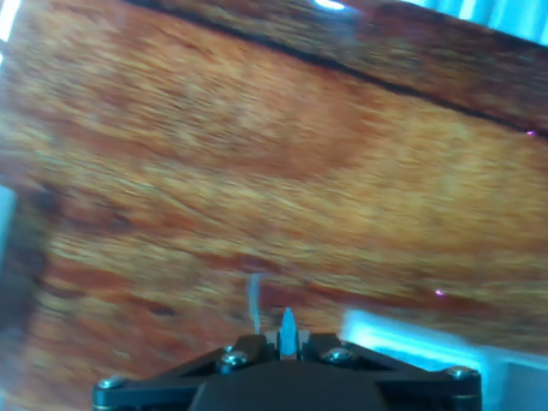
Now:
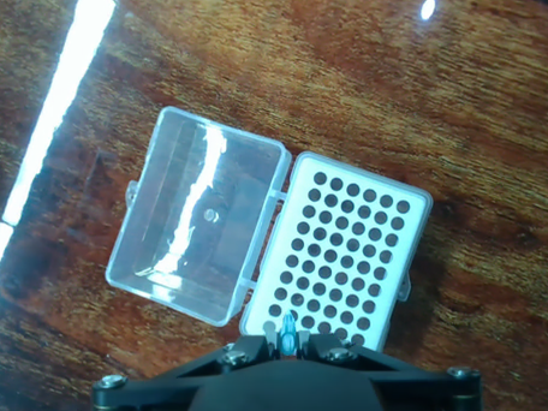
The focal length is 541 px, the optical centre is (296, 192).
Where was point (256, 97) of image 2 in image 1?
out of view
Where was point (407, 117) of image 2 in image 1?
[1, 114]
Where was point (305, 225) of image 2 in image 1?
out of view
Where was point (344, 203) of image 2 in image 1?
out of view
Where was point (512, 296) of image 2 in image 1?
[112, 279]
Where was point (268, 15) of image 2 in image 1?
out of view
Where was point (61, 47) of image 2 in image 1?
out of view
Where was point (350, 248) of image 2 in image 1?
out of view
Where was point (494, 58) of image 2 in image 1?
[78, 54]
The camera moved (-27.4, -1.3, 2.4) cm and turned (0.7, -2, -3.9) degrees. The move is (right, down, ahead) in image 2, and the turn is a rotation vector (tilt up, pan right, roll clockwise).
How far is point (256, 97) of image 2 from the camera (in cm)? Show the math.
In image 1: out of view, so can't triangulate
Estimated depth ≈ 38.4 cm
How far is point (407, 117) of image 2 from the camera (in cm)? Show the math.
In image 1: (1, 114)
Lens distortion: small
Without the rotation = (1, 114) rotated by (-0.7, 2, 3.9) degrees = (31, 103)
Shift in x = 31 - 407 = -376 px
Pixels from centre = 31 - 296 = -265 px
Depth = (focal length × move right - pixels from centre × move ahead) / shift = (541 × (-27.4) - (-265) × 2.4) / (-376) = (-14823.4 - (-636)) / (-376) = -14187.4 / (-376) = 37.7 cm
